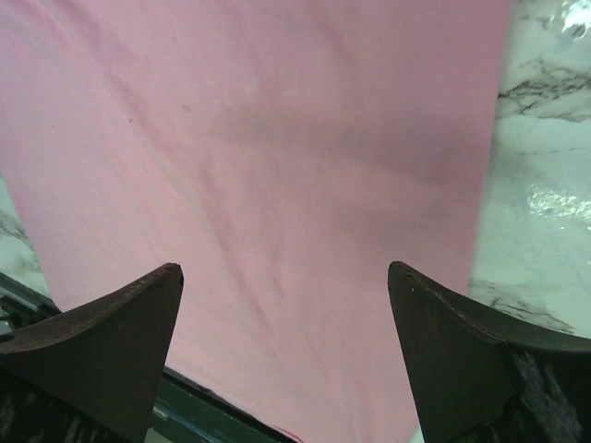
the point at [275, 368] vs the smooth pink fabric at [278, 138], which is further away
point at [275, 368]
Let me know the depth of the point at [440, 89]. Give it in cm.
16.5
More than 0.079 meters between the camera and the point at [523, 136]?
yes
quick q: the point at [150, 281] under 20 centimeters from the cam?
yes
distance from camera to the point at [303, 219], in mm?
232
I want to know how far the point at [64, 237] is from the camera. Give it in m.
0.386
